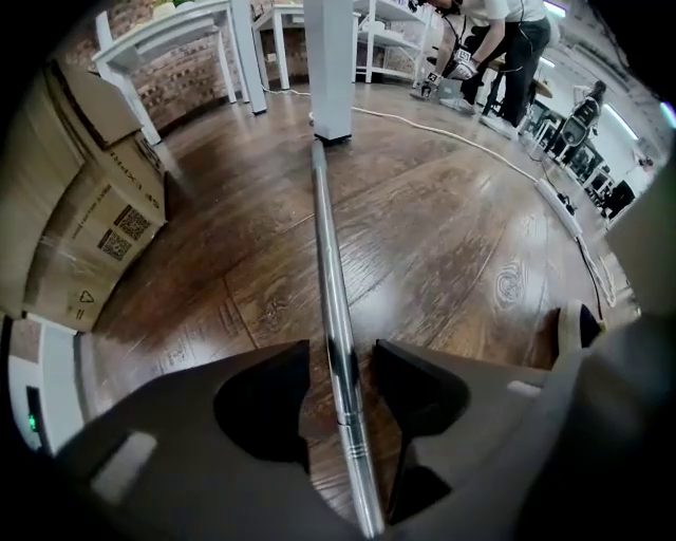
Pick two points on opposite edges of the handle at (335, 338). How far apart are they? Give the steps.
Real size ≈ 2.2 cm
Edge pixels: (326, 340), (353, 335)
Apparent size = √((353 − 326)² + (340 − 335)²) = 27 px
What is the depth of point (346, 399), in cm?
10.0
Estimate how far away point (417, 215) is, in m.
0.17
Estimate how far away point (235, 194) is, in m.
0.19
